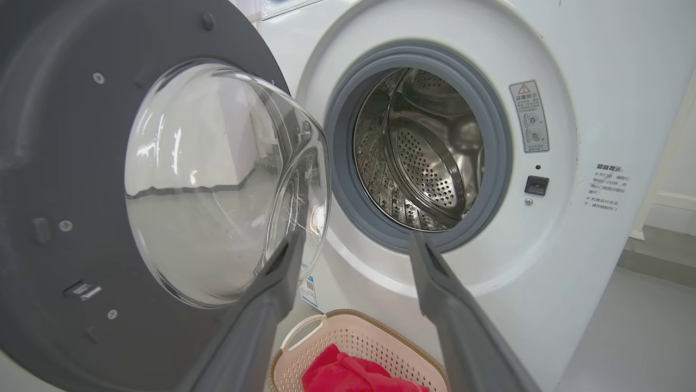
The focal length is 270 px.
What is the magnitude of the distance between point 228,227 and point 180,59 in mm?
155

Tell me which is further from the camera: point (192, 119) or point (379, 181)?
point (379, 181)

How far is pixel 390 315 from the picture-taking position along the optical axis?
0.517m

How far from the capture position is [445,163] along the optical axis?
724mm

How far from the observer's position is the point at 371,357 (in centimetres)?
53.7

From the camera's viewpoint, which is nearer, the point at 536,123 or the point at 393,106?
the point at 536,123

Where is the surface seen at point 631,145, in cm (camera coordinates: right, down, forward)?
(26.4, -4.5, 23.1)

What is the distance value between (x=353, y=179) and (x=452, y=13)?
33.4 cm

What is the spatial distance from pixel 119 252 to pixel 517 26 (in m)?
0.407

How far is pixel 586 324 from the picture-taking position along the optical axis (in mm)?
299

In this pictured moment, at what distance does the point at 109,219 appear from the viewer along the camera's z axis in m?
0.179

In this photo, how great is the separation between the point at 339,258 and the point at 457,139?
0.424 m

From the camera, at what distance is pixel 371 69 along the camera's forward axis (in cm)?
39.2

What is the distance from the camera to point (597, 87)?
23.5 centimetres

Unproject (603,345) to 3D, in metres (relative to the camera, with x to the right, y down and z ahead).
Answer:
(0.604, 0.353, 0.583)

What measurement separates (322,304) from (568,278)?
52.5 cm

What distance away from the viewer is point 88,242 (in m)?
0.167

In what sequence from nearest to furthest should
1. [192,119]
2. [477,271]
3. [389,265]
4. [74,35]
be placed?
[74,35] → [192,119] → [477,271] → [389,265]

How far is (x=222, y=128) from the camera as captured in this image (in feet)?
0.827

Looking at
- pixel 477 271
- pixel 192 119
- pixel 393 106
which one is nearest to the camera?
pixel 192 119

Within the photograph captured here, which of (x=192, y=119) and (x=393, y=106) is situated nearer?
(x=192, y=119)

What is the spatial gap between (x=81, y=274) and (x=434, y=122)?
70.0 centimetres

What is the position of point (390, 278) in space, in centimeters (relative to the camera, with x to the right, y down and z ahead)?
(8.8, 16.1, 51.0)
